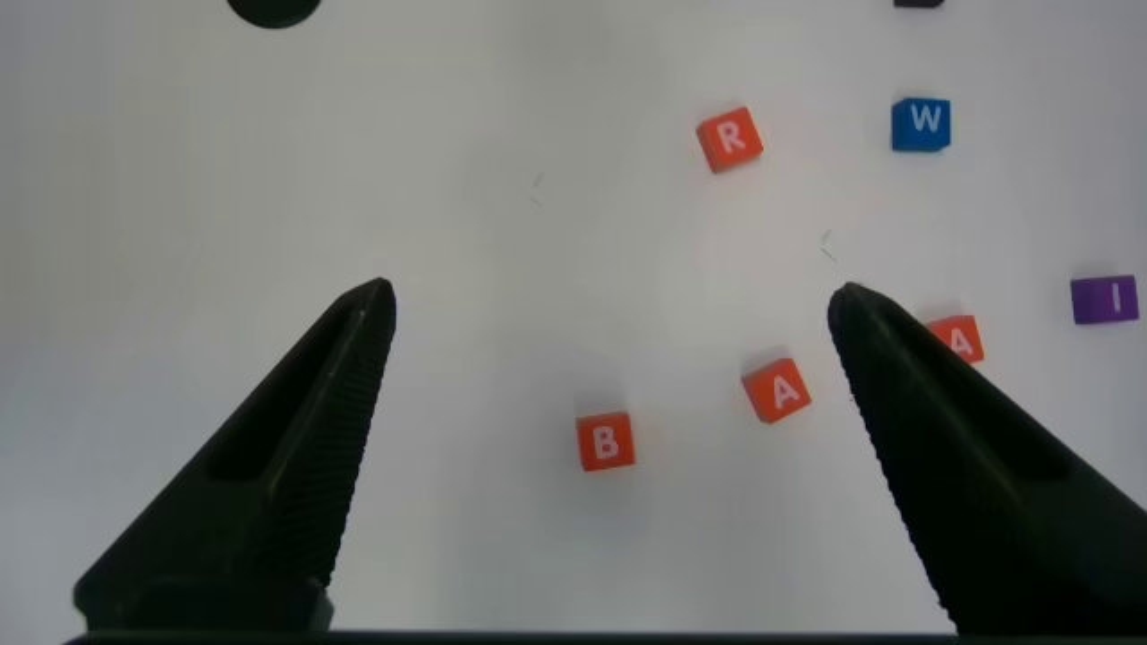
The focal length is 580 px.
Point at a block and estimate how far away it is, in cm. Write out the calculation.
Location: (726, 133)
Endpoints: (703, 150), (755, 130)
Size in pixels = √((755 − 703)² + (150 − 130)²) = 56 px
Actual size ≈ 3.3 cm
Distance from the camera = focal length × actual size / size in pixels = 580 × 3.3 / 56 = 34.2 cm
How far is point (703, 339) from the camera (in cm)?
35.2
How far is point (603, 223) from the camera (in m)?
0.35
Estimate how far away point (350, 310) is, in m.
0.11
